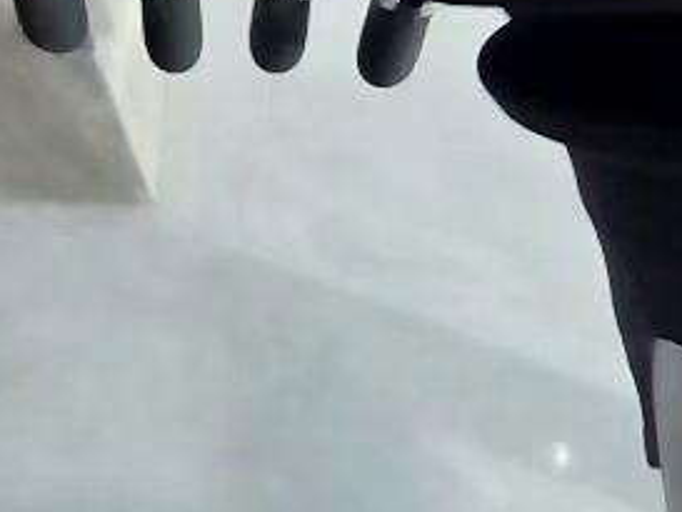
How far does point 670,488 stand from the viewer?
0.089 m

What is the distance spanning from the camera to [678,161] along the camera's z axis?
62 millimetres

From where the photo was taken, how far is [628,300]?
77 mm

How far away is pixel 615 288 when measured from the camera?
0.260 feet

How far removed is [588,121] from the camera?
0.210ft

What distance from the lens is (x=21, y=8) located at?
124mm
